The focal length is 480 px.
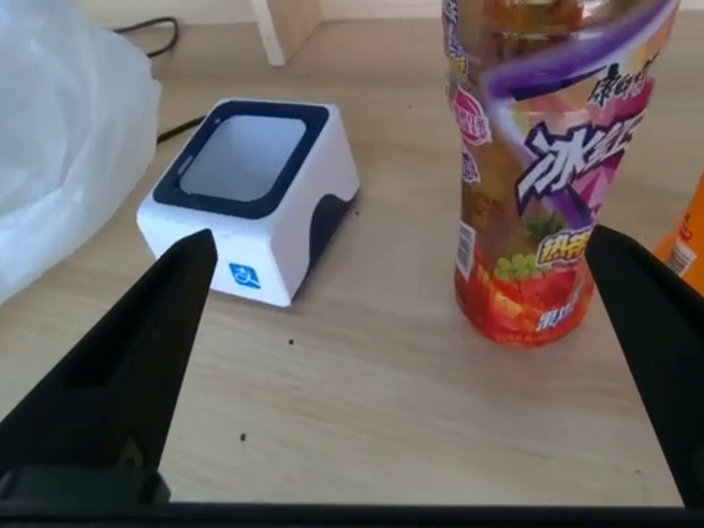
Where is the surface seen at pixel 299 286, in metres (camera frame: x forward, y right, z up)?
(0.277, -0.030, -0.013)

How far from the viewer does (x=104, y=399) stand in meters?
0.074

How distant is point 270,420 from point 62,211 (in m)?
0.172

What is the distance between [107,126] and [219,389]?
19.2 centimetres

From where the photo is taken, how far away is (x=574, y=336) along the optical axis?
21.9 cm

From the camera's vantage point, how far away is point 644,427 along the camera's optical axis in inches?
7.21

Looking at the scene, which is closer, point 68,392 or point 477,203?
point 68,392

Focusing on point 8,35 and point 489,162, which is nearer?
point 489,162

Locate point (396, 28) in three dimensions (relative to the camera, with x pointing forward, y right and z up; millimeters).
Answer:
(451, 43, 223)

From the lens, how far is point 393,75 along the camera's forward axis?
1.331 ft

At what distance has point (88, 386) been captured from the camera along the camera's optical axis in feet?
0.257

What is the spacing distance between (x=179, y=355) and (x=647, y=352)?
95 mm

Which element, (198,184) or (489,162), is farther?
(198,184)

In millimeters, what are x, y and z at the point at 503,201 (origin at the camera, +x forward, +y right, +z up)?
(169, 54, 22)

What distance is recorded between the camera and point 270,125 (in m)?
0.289

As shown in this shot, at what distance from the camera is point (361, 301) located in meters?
0.256

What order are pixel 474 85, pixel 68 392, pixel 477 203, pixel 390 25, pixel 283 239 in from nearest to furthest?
1. pixel 68 392
2. pixel 474 85
3. pixel 477 203
4. pixel 283 239
5. pixel 390 25

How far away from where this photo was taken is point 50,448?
6.6 centimetres

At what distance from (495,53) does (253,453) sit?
18.5cm

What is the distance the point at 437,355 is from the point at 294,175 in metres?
0.120

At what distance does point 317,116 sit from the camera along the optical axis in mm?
280

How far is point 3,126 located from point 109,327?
0.763 ft

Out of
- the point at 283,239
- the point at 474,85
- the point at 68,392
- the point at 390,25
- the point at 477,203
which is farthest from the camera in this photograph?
the point at 390,25
